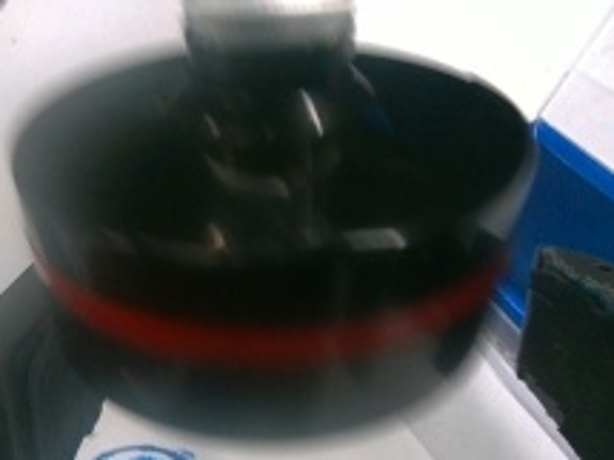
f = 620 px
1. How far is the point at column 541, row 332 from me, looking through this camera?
96 millimeters
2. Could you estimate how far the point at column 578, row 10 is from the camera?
387 millimeters
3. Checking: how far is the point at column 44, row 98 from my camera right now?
274 millimeters
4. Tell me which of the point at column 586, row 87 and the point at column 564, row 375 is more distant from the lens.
The point at column 586, row 87
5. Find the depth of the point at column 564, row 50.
349 millimeters
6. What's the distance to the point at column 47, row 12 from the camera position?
329 millimeters
